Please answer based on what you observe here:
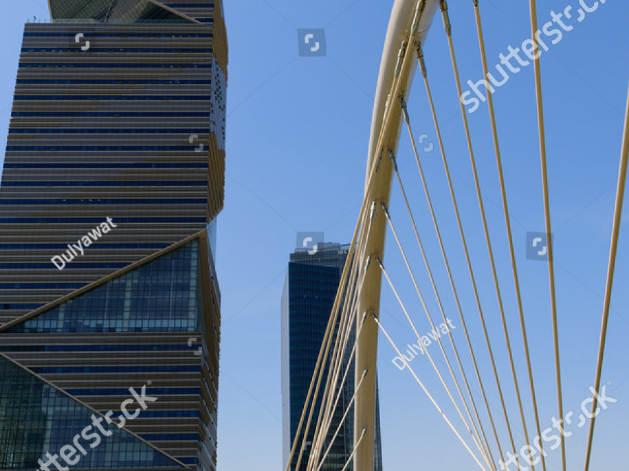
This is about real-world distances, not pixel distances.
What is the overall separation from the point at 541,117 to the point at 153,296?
74.9 meters

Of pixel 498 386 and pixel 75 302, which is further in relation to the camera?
pixel 75 302

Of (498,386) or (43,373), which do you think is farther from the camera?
(43,373)

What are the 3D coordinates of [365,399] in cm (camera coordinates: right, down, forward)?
(117, 380, 1468)

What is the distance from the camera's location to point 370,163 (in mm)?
12475

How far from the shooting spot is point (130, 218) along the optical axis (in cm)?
7908

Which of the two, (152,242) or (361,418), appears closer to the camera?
(361,418)

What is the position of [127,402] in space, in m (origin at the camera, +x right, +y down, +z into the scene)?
(-20.65, 18.49, 69.53)

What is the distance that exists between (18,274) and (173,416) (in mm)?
25930

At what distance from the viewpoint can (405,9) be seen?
971cm

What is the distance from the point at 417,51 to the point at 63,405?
7101 cm

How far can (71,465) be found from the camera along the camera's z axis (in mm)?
67945

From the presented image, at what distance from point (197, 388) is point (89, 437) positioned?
41.9 feet

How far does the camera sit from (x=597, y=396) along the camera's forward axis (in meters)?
4.44

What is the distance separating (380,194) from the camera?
12813mm

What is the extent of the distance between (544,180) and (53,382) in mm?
75067

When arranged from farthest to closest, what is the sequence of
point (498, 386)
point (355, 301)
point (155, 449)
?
point (155, 449) > point (355, 301) > point (498, 386)

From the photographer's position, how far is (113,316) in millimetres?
74655

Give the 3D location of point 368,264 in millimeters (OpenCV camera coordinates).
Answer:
(1152, 637, 13732)

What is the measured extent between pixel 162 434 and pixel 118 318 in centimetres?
1474

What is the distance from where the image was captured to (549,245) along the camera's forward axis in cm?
492

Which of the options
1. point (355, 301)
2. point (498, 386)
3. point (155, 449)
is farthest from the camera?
point (155, 449)

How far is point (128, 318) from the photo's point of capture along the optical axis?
246ft
